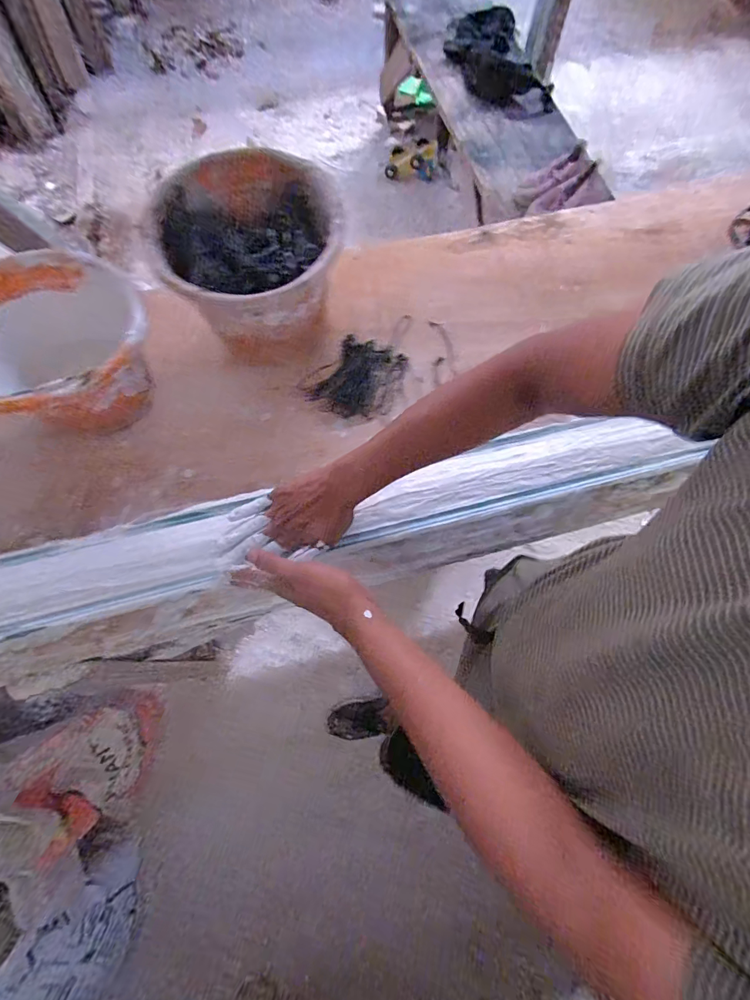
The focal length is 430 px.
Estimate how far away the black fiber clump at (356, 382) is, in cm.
70.4
